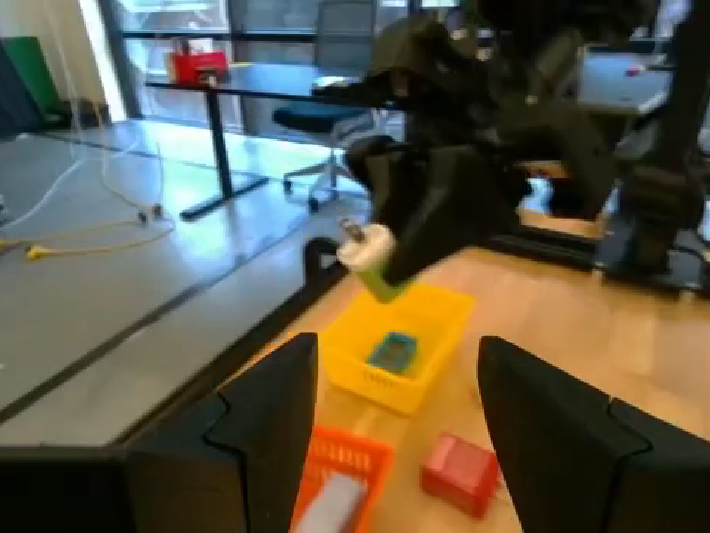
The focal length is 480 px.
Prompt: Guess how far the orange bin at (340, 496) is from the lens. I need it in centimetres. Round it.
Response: approximately 33 cm

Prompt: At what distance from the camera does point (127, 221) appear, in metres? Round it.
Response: approximately 2.86 m

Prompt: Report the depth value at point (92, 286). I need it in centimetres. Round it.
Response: approximately 226 cm

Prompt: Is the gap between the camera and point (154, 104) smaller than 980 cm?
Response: yes

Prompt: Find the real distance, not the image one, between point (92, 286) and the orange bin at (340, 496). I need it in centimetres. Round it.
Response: approximately 229 cm

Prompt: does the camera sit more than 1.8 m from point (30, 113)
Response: yes

